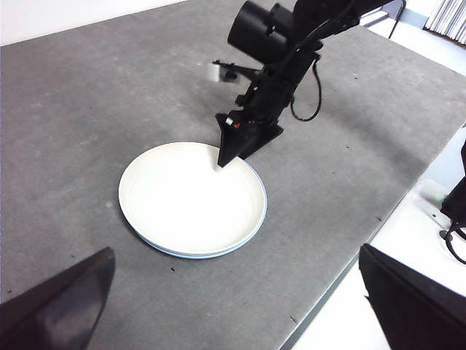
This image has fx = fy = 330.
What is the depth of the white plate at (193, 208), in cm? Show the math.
Physical size ≈ 20.6 cm
Edge pixels: (119, 200), (266, 200)
Apparent size = 266 - 119 = 147 px
Distance from the camera = focal length · physical size / apparent size = 330 · 20.6 / 147 = 46.2 cm
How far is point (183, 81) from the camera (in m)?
0.69
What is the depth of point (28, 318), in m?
0.08
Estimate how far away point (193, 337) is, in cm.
36.7
